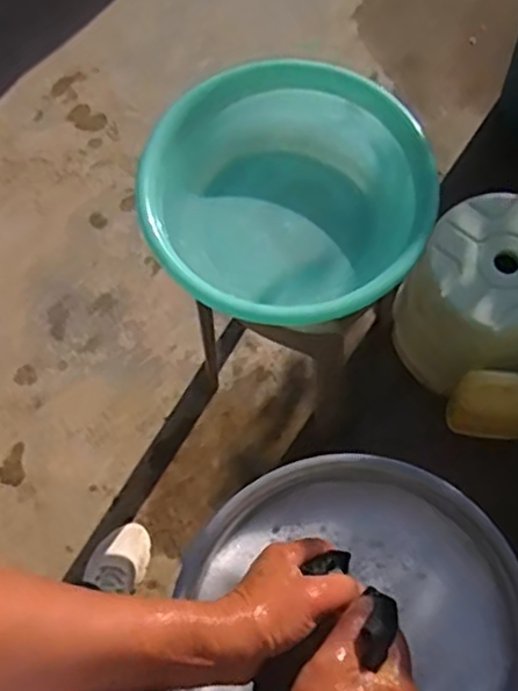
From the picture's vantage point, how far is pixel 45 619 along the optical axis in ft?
1.260

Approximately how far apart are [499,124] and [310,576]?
1226 mm

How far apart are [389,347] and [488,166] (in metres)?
0.411

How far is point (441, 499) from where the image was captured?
78.0cm

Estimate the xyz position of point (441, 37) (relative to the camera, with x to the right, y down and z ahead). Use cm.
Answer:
(39.6, -66.2, 163.7)

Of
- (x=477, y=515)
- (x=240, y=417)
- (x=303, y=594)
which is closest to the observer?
(x=303, y=594)

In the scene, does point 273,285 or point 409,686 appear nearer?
point 409,686

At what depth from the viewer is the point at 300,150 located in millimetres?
954

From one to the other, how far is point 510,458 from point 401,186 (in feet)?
1.997

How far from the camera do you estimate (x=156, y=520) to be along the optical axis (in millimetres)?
1280

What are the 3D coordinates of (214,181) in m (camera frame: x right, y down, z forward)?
(-0.056, -0.207, 0.961)

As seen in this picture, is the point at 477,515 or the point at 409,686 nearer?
the point at 409,686

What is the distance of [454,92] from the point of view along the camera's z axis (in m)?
1.582

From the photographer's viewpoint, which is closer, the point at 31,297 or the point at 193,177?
the point at 193,177

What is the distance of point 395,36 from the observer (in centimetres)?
163.1

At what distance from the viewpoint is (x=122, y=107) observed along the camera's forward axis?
63.25 inches

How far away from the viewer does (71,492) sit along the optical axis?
1310 millimetres

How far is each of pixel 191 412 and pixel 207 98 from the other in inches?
23.68

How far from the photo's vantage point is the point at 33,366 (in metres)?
1.406

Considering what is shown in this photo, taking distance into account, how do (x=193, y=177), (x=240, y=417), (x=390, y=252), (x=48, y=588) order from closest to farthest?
(x=48, y=588) → (x=390, y=252) → (x=193, y=177) → (x=240, y=417)

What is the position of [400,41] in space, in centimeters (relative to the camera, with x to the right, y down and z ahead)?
(30.3, -65.0, 162.7)

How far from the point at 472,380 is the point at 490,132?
580mm
